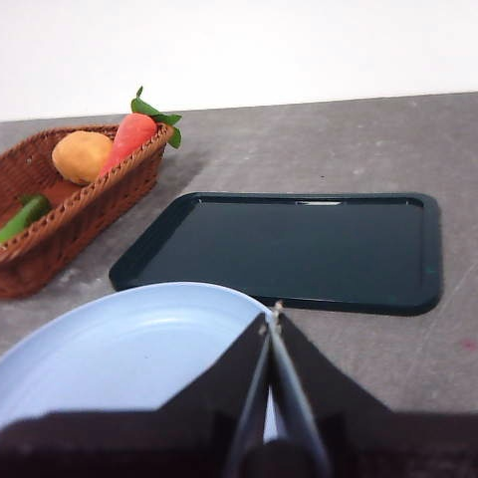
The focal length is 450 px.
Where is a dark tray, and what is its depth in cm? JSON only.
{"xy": [293, 250], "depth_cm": 37.8}
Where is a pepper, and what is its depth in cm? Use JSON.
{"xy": [17, 219], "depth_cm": 41.0}
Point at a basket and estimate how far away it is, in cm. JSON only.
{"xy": [43, 254], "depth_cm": 36.8}
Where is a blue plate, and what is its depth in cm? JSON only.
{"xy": [114, 358], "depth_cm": 30.6}
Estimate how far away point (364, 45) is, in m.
0.677
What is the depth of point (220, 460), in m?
0.063
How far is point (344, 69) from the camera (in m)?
0.705
